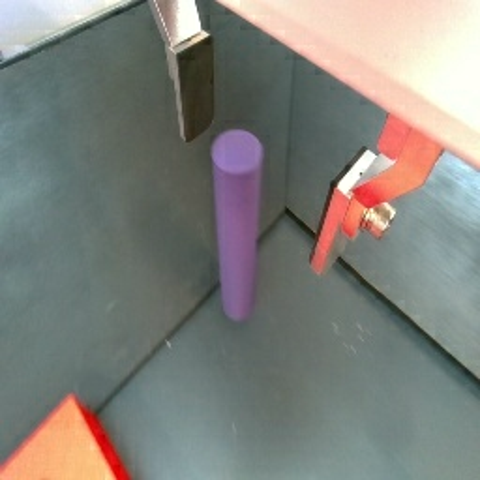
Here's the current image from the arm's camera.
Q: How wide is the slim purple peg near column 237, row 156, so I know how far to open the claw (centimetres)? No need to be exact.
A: 3cm.
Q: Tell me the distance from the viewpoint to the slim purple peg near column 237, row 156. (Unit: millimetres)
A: 186mm.
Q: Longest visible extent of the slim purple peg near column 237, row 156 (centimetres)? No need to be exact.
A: 15cm.
